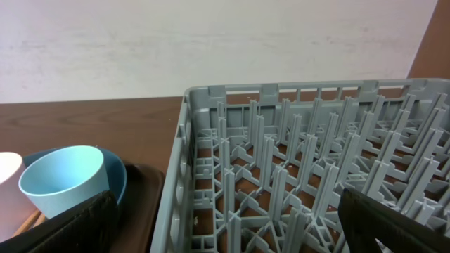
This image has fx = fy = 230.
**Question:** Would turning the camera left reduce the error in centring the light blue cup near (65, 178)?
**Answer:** yes

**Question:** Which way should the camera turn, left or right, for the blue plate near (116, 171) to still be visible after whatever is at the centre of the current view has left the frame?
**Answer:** left

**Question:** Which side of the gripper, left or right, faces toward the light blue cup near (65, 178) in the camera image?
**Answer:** left

